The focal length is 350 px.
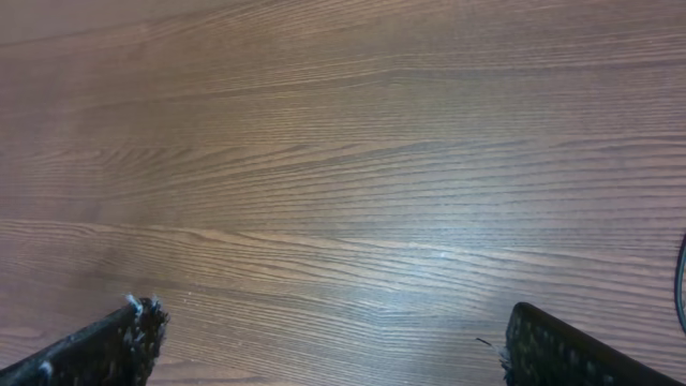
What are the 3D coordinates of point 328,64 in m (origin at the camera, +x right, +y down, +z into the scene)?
(-0.016, -0.177, 0.486)

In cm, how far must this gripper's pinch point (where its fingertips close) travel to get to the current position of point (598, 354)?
5.8

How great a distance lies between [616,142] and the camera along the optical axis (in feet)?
1.156

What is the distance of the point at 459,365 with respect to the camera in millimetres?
341

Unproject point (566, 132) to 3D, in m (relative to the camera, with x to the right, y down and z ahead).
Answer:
(0.242, -0.063, 0.369)

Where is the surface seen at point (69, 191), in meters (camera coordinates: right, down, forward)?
(-0.450, 0.000, 0.572)

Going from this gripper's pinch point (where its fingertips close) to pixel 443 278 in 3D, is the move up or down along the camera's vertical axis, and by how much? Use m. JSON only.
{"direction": "down", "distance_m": 0.057}

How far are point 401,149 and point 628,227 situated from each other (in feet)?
0.779

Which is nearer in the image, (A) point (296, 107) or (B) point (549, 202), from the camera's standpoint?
(B) point (549, 202)

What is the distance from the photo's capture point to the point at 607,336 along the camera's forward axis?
12.30 inches

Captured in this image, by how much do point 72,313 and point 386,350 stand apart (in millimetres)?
459

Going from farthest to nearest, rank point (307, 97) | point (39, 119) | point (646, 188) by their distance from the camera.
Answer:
point (39, 119) → point (307, 97) → point (646, 188)

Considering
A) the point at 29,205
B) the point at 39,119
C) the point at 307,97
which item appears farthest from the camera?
the point at 39,119

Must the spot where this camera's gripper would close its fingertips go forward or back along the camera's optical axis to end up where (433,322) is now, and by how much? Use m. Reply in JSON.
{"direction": "forward", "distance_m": 0.263}

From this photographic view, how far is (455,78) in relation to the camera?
424 mm

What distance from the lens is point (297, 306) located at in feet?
1.330

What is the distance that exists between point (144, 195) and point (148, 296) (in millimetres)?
150

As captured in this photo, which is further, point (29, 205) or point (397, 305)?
point (29, 205)

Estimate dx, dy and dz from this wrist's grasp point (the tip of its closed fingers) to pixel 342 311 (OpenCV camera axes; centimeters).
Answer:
(0.3, 10.0, 29.4)

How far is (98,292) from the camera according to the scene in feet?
1.634

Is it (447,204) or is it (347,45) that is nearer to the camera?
(447,204)

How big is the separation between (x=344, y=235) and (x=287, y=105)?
20.3cm

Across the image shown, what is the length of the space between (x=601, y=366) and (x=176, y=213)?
514mm

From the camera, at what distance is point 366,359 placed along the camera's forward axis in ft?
1.207

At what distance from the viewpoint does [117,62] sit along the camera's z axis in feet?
2.060

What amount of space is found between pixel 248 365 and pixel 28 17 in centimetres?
90.0

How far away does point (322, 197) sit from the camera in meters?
0.433
